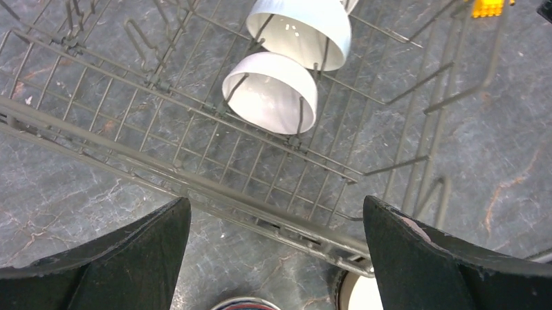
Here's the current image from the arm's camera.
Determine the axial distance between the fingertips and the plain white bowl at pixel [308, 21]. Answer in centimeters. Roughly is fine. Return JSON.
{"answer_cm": 21}
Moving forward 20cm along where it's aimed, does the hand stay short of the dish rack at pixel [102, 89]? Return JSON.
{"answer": true}
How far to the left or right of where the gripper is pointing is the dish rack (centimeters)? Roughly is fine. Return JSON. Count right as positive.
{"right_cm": -22}
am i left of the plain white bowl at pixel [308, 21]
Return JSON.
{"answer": true}
